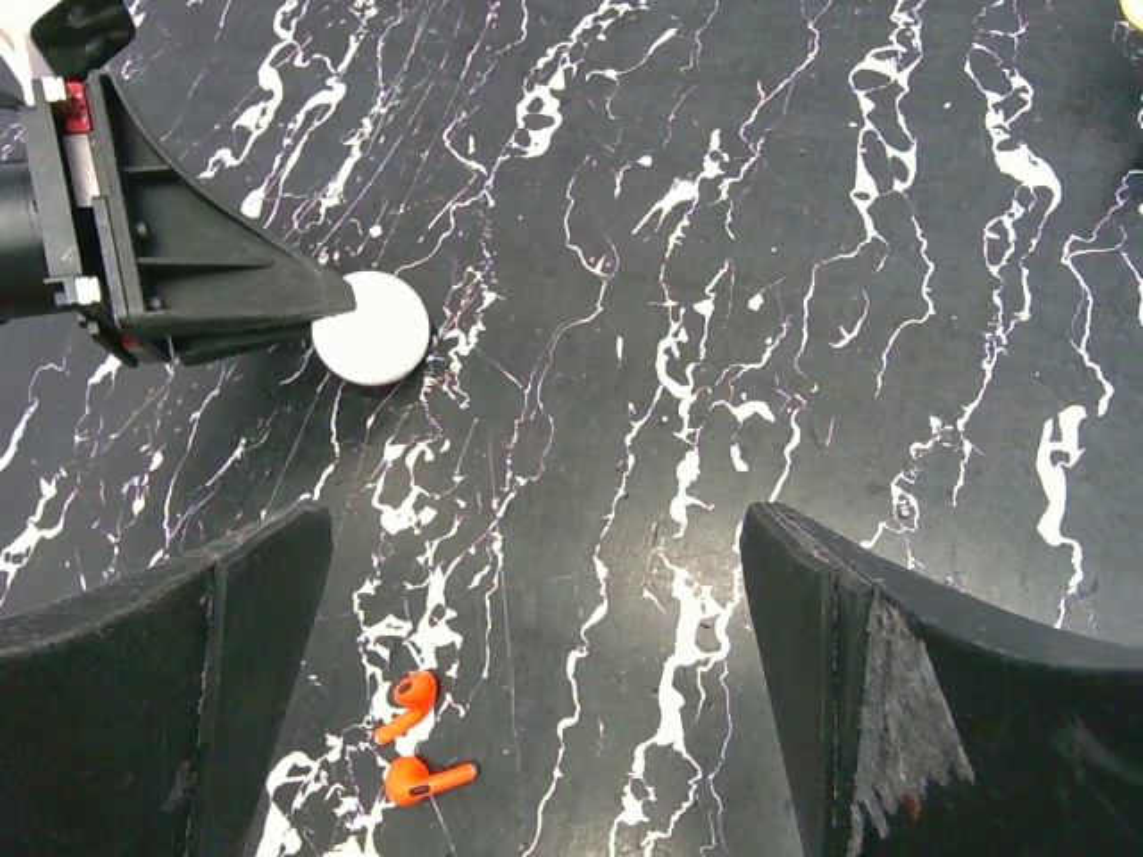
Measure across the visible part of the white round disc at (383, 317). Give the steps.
Real size: about 5.0 cm
Edges: (341, 376), (408, 285)
Apparent size = sqrt((408 - 341)^2 + (376 - 285)^2) = 113 px
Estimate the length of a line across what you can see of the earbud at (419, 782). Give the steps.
Real size: about 3.0 cm
Edges: (386, 782), (468, 782)
Apparent size = 468 - 386 = 82 px
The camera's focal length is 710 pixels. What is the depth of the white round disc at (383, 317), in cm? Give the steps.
Depth = focal length * real size / apparent size = 710 * 5.0 / 113 = 31.4 cm
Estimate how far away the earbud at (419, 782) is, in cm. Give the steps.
Depth = focal length * real size / apparent size = 710 * 3.0 / 82 = 26.0 cm
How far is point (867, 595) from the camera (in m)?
0.093
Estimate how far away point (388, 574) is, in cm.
29.1
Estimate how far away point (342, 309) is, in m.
0.292
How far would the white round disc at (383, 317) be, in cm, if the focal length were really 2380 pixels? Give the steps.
Depth = focal length * real size / apparent size = 2380 * 5.0 / 113 = 105.3 cm
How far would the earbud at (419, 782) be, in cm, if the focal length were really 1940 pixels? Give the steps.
Depth = focal length * real size / apparent size = 1940 * 3.0 / 82 = 71.0 cm
